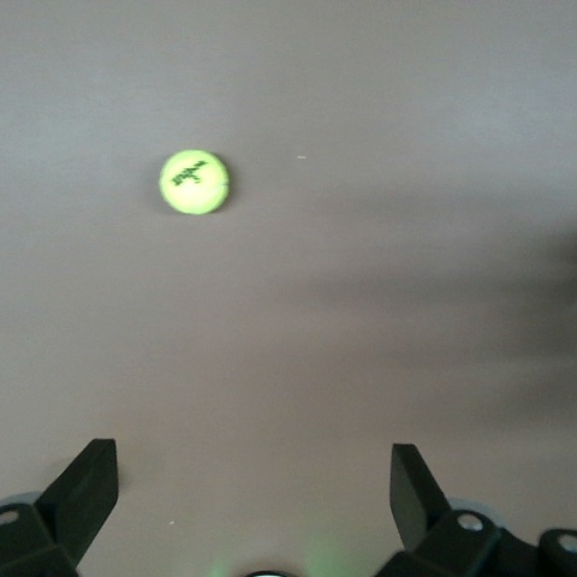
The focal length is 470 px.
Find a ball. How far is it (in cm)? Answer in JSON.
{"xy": [194, 183], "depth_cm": 47.8}
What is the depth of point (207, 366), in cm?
59.6
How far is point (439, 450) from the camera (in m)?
0.647
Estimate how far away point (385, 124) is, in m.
0.529
